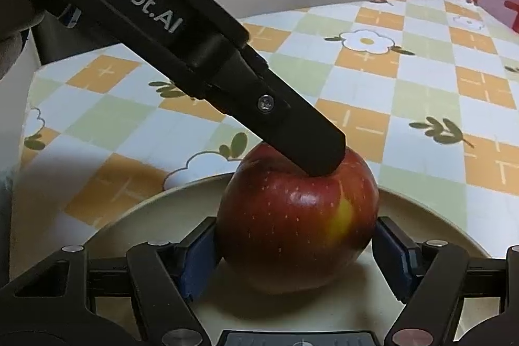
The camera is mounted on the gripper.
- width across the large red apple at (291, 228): 5.1 centimeters.
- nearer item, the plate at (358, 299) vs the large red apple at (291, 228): The large red apple.
